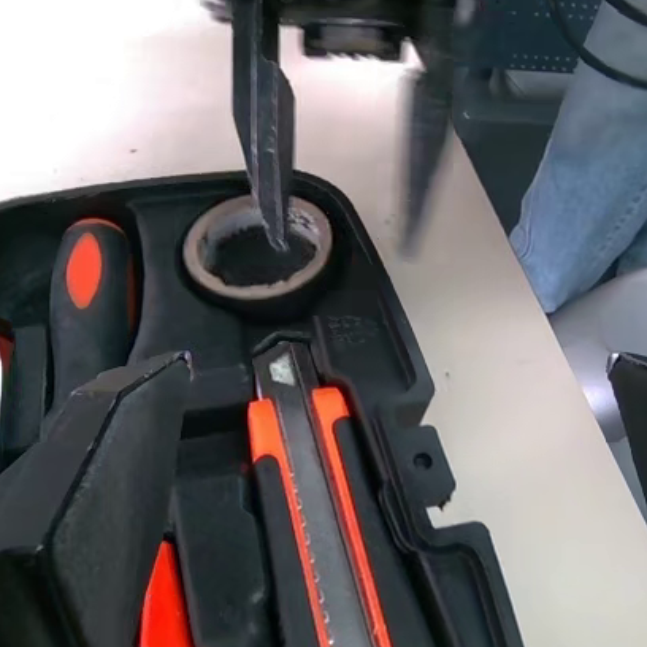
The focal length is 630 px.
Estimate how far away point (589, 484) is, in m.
0.188
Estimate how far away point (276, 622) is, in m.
0.147
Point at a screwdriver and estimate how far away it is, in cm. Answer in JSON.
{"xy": [92, 294], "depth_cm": 19.3}
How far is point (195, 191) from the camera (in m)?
0.223
